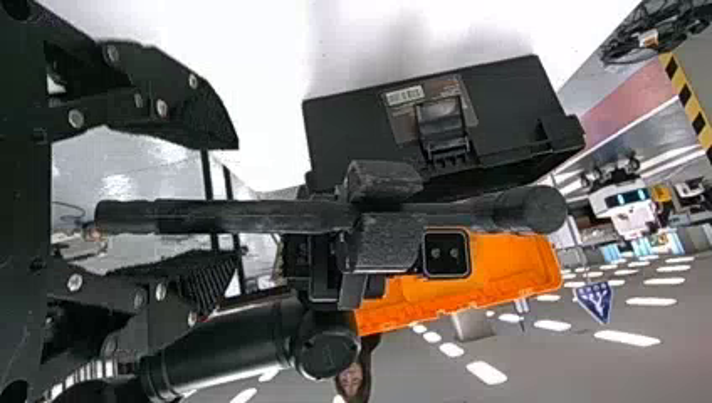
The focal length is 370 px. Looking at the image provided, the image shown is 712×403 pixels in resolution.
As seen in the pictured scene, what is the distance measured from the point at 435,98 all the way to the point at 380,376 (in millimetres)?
6389

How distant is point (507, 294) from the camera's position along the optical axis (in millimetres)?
580

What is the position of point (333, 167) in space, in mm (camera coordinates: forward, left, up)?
(449, 28, 40)

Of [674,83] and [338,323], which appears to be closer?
[338,323]

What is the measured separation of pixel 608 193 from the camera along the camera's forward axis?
4643 millimetres

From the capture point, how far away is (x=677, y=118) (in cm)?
342.8

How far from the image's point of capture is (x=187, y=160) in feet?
7.443

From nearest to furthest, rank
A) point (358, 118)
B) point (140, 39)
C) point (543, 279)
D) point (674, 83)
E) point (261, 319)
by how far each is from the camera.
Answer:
point (140, 39) < point (261, 319) < point (358, 118) < point (543, 279) < point (674, 83)

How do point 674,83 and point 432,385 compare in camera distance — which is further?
point 432,385

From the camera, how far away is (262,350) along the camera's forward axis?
0.408 meters

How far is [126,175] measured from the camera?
2.315 meters

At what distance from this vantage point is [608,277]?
23.326 ft

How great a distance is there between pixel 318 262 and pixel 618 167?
556.0cm

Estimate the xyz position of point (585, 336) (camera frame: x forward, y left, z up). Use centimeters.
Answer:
(550.2, -349.0, -209.0)

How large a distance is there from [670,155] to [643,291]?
2698 millimetres

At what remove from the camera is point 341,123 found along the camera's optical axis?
47.0 cm

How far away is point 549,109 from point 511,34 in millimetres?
108

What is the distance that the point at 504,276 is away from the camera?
23.93 inches

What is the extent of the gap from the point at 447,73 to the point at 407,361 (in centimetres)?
657.1

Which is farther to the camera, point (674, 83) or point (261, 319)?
point (674, 83)

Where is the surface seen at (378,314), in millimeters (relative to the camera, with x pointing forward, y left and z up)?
(584, -36, -185)

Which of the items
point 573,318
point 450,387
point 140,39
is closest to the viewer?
point 140,39

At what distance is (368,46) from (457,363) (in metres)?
6.327
